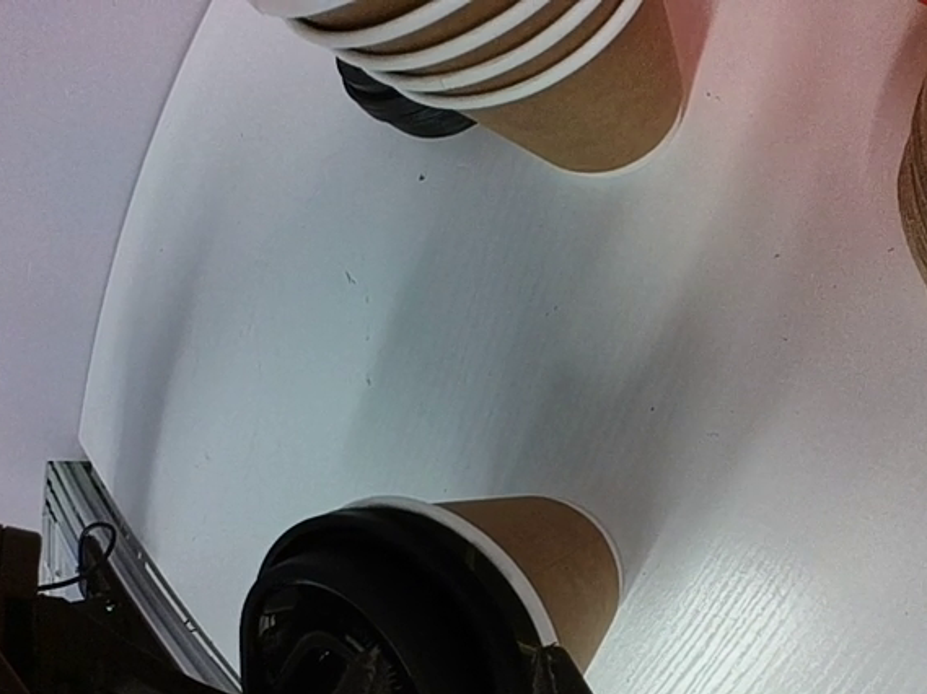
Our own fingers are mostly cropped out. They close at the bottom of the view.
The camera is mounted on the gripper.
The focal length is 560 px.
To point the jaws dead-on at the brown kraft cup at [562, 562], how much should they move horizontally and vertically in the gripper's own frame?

3.0 centimeters to the right, then 2.7 centimeters down.

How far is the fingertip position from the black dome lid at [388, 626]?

Approximately 2.3 centimeters.

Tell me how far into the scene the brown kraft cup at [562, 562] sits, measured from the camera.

Approximately 15.8 centimeters.

